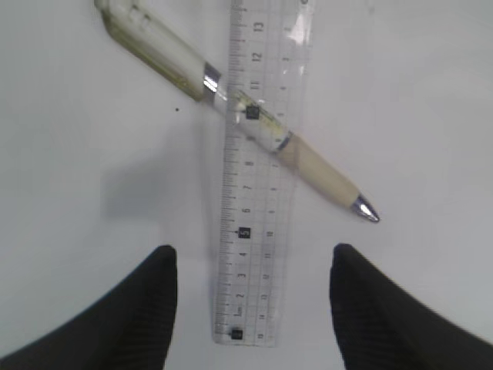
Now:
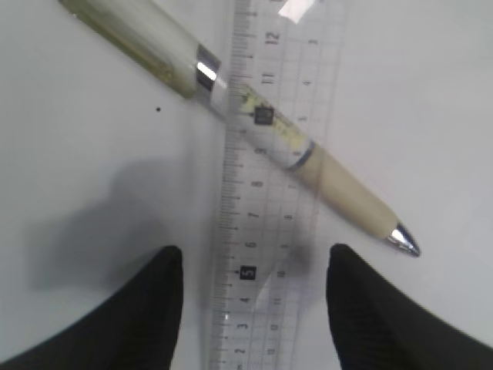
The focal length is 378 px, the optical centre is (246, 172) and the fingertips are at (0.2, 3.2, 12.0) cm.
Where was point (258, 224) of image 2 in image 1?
[251, 194]
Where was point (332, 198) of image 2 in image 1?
[306, 175]
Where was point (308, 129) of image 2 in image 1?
[285, 122]
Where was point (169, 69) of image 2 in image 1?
[185, 80]
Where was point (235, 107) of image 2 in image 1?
[232, 106]
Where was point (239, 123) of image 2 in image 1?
[234, 118]
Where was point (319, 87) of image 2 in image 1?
[292, 91]
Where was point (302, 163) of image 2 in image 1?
[282, 147]
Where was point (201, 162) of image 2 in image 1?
[208, 147]
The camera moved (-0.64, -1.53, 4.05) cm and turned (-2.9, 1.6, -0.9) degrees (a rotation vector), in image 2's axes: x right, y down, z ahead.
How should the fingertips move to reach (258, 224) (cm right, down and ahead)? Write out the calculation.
Match in image 1: (251, 194)
Lens distortion: small
Corrected for the turn = (251, 194) rotated by (2.9, -1.6, 0.9) degrees = (240, 175)
Disparity in y = 175 - 224 = -49 px
Pixels from centre = 175 - 172 = 3 px
Depth = (focal length * move down - pixels from centre * move ahead) / disparity = (378 * (-1.53) - 3 * 4.05) / (-49) = (-578.34 - 12.15) / (-49) = -590.49 / (-49) = 12.1 cm
Right of the camera = (x - centre x) * depth / focal length = (258 - 246) * 12.1 / 378 = 0.4 cm
Down from the camera = (y - centre y) * depth / focal length = (224 - 172) * 12.1 / 378 = 1.7 cm
From the fingertips = (right, down, depth) - fingertips = (0.4, 1.7, 12.1) - (0.2, 3.2, 12.0) = (0.2, -1.5, 0.1) cm
Would the fingertips close on that exact spot? maybe
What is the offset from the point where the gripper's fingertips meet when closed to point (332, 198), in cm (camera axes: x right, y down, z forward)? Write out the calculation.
Match in image 1: (306, 175)
Lens distortion: small
Corrected for the turn = (306, 175) rotated by (2.9, -1.6, 0.9) degrees = (295, 157)
Disparity in y = 157 - 198 = -41 px
Pixels from centre = 157 - 172 = -15 px
Depth = (focal length * move down - pixels from centre * move ahead) / disparity = (378 * (-1.53) - (-15) * 4.05) / (-41) = (-578.34 - (-60.75)) / (-41) = -517.59 / (-41) = 12.6 cm
Right of the camera = (x - centre x) * depth / focal length = (332 - 246) * 12.6 / 378 = 2.9 cm
Down from the camera = (y - centre y) * depth / focal length = (198 - 172) * 12.6 / 378 = 0.9 cm
From the fingertips = (right, down, depth) - fingertips = (2.9, 0.9, 12.6) - (0.2, 3.2, 12.0) = (2.7, -2.3, 0.6) cm
Would the fingertips close on that exact spot? no
